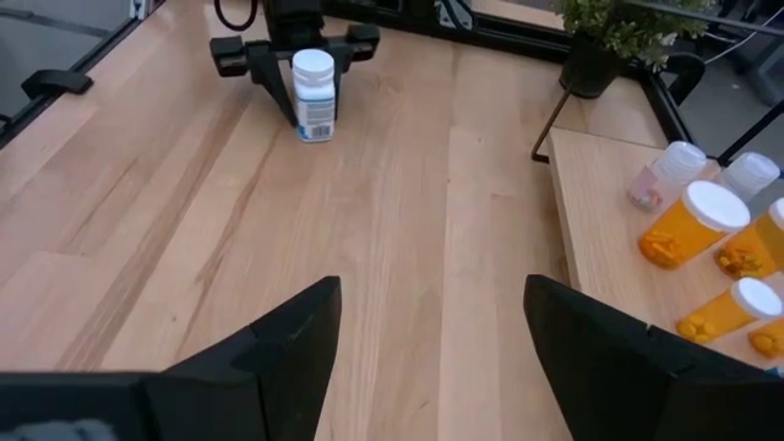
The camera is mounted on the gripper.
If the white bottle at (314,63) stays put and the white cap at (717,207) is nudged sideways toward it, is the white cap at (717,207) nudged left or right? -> left
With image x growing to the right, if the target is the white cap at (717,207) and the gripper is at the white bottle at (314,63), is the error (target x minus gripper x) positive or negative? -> positive
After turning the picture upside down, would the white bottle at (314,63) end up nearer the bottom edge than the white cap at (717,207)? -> yes
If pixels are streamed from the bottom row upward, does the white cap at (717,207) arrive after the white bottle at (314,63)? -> no
